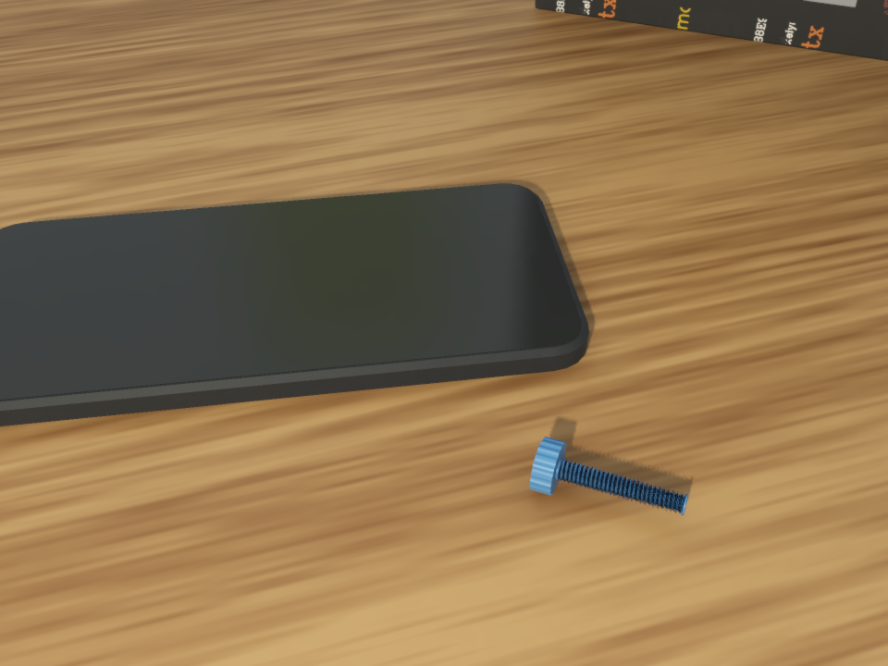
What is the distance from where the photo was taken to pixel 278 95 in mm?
362

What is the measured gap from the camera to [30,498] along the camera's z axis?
0.729 feet

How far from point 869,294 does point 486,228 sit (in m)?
0.11

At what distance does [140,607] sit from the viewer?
201 millimetres

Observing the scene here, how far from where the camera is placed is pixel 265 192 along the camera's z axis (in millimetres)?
314

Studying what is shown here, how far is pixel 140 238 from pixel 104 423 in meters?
0.07

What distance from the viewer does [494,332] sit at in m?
0.25

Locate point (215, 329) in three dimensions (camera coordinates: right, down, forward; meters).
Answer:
(-0.057, -0.001, 0.252)

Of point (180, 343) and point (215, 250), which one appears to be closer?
point (180, 343)

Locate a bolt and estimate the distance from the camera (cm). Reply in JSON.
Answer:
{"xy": [564, 471], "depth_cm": 21.7}

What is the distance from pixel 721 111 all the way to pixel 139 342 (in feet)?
0.71

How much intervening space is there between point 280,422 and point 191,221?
0.262 ft

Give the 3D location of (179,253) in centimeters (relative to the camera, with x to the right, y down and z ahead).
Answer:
(-7.3, -2.2, 27.6)

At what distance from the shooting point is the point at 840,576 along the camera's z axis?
204 millimetres

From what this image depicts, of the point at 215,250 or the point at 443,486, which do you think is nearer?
the point at 443,486

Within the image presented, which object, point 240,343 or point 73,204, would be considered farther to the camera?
point 73,204

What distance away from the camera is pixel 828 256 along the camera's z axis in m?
0.29

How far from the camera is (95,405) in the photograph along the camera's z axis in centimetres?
23.6
